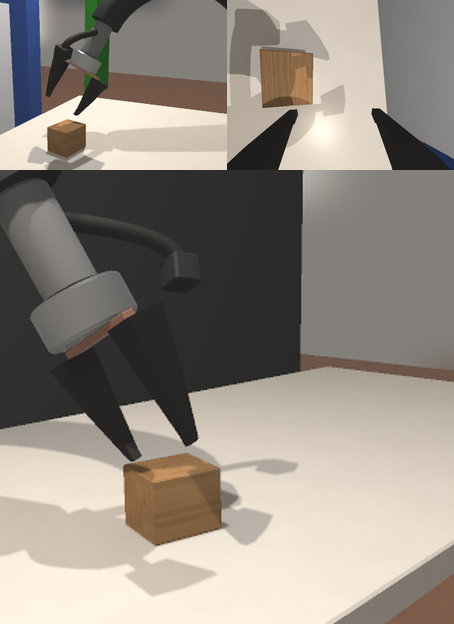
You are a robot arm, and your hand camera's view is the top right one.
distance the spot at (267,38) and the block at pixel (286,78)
7.8 cm.
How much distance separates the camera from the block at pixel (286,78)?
13.0 cm.
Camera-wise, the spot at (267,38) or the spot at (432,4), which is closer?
The spot at (267,38).
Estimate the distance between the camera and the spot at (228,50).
14.8 cm.
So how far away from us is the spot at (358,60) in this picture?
22.4 cm.
